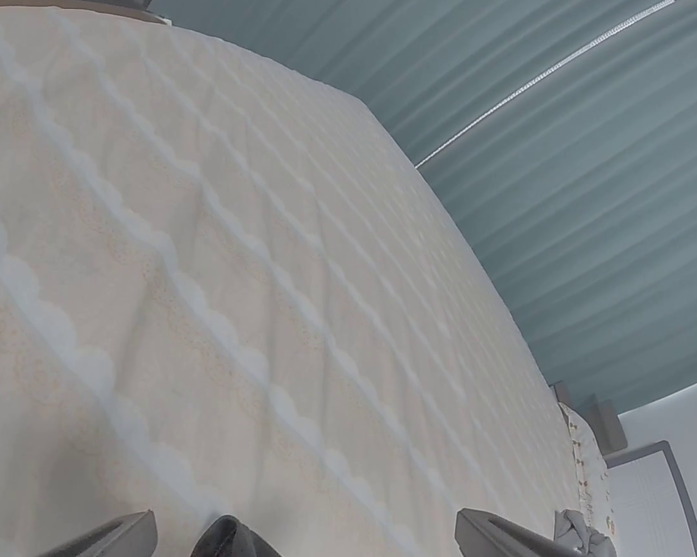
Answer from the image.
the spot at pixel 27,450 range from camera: 7.4 cm
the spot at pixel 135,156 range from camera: 20.5 cm
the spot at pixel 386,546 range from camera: 17.9 cm
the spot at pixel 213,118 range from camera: 31.5 cm
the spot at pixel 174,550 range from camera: 9.3 cm
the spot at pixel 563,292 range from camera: 142.5 cm
